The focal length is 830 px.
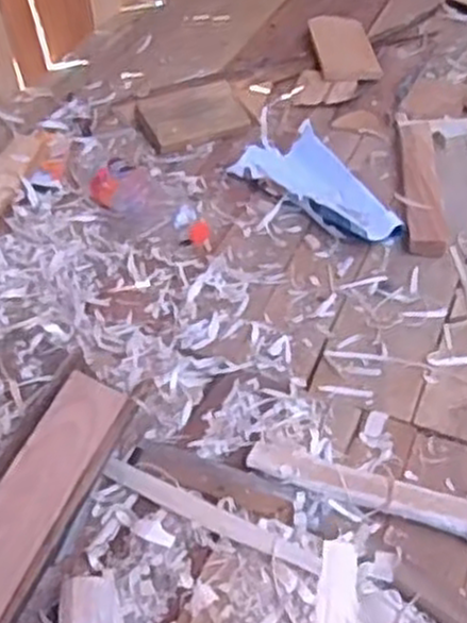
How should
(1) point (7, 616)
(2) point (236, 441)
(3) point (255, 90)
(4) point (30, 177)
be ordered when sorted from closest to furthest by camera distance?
(1) point (7, 616), (2) point (236, 441), (4) point (30, 177), (3) point (255, 90)

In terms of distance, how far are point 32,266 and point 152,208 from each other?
6.93 inches

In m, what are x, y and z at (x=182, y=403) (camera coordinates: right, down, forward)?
(-0.053, 0.098, 0.890)

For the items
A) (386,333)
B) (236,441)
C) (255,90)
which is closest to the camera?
(236,441)

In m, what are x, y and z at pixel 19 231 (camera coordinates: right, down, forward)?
(-0.268, -0.101, 1.077)

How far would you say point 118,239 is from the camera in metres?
1.074

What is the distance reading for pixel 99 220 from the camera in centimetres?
109.8

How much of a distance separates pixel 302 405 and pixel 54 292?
33.0 cm

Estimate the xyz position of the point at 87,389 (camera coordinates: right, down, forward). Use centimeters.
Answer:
(-13.8, 7.5, 81.1)

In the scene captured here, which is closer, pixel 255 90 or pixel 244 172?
pixel 244 172

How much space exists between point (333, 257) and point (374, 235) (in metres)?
0.061

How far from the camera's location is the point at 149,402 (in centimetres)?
88.1

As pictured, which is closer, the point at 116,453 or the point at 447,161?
the point at 116,453

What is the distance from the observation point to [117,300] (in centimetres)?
99.3

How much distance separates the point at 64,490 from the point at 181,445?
0.135 metres

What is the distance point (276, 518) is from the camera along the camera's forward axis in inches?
30.85

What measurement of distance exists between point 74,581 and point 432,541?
0.328 meters

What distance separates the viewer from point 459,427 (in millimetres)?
872

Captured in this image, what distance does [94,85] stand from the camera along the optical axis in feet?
4.348

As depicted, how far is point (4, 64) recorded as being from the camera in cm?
122.2

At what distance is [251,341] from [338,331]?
0.104m

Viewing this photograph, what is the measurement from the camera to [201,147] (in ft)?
4.002

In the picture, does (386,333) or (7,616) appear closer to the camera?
(7,616)
